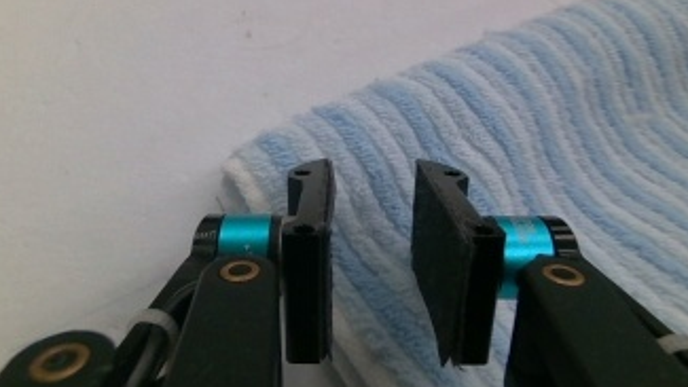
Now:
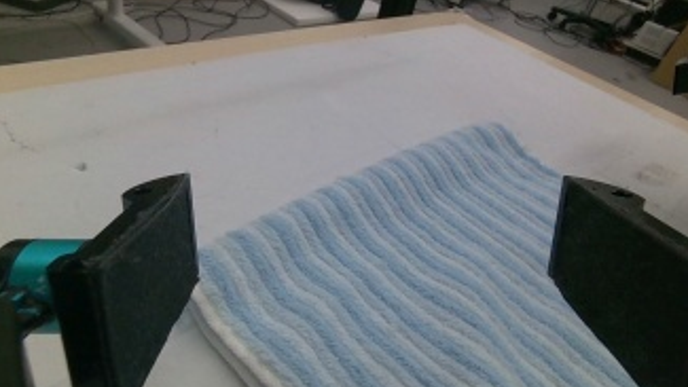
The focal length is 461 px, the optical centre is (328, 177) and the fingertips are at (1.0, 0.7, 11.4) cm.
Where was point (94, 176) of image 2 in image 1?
[108, 3]
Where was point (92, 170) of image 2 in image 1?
out of view
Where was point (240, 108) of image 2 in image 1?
out of view
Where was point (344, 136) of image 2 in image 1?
out of view
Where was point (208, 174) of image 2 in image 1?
[278, 15]
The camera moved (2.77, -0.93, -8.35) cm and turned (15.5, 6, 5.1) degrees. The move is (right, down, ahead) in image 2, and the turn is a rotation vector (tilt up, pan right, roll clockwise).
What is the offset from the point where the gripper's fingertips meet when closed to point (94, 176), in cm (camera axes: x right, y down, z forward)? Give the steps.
Match in image 1: (108, 3)
Lens distortion: small
With the camera's turn undone = (108, 3) rotated by (-15.5, -6, -5.1) degrees = (51, 151)
Parallax in x = 51 - 94 = -43 px
Pixels from centre = 51 - 328 = -277 px
Depth = (focal length · move right - pixels from centre · move ahead) / parallax = (461 · 2.77 - (-277) · (-8.35)) / (-43) = (1276.97 - 2312.95) / (-43) = -1035.98 / (-43) = 24.1 cm
Right of the camera = (x - centre x) · depth / focal length = (94 - 328) · 24.1 / 461 = -12.2 cm
Down from the camera = (y - centre y) · depth / focal length = (176 - 177) · 24.1 / 461 = -0.1 cm
Offset = (right, down, depth) - fingertips = (-12.2, -0.1, 24.1) - (1.0, 0.7, 11.4) = (-13.2, -0.8, 12.7) cm
Between the fingers? no
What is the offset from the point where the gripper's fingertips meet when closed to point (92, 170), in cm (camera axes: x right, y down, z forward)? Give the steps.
Match in image 1: out of view, so can't triangulate
Estimated depth ≈ 24.8 cm
Right of the camera = (x - centre x) · depth / focal length = (92 - 328) · 24.8 / 461 = -12.7 cm
Down from the camera = (y - centre y) · depth / focal length = (170 - 177) · 24.8 / 461 = -0.4 cm
Offset = (right, down, depth) - fingertips = (-12.7, -0.4, 24.8) - (1.0, 0.7, 11.4) = (-13.7, -1.1, 13.4) cm
Between the fingers? no
